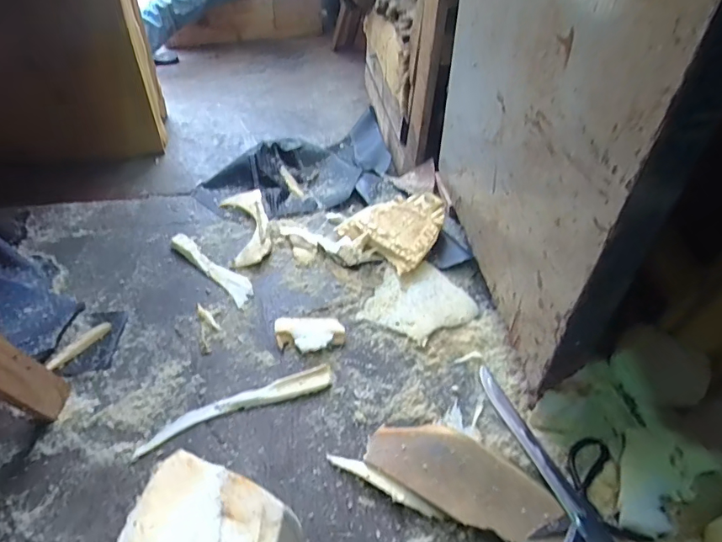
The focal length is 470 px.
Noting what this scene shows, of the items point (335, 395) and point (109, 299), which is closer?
point (335, 395)

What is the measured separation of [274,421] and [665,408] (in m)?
0.574

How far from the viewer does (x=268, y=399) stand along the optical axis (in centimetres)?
70.4

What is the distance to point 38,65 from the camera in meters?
1.179

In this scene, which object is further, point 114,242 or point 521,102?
point 114,242

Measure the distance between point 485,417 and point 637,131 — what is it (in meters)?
0.449

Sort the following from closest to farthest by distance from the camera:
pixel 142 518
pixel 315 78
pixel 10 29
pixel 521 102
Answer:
1. pixel 142 518
2. pixel 521 102
3. pixel 10 29
4. pixel 315 78

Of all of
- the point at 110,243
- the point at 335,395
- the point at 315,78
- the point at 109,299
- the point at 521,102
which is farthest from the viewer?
the point at 315,78

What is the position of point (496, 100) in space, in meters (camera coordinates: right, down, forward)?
(0.205, -0.257, 0.711)

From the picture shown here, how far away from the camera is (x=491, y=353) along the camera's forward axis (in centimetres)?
77.8

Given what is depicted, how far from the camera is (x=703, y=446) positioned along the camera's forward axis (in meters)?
0.651

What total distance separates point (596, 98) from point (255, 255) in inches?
24.49

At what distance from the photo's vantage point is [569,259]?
0.547 metres

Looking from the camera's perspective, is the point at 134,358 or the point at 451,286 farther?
the point at 451,286

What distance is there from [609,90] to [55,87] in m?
1.305

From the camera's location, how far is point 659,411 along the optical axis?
0.697 m

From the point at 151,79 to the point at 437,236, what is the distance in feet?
3.150

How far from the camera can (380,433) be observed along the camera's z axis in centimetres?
67.4

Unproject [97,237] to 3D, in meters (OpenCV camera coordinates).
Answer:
(-0.523, -0.066, 0.936)

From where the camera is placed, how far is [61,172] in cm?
126.2

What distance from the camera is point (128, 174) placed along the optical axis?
128.8 centimetres

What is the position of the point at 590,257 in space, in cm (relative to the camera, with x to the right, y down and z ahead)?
(24.5, -1.4, 50.5)

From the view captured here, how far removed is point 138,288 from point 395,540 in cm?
60.4
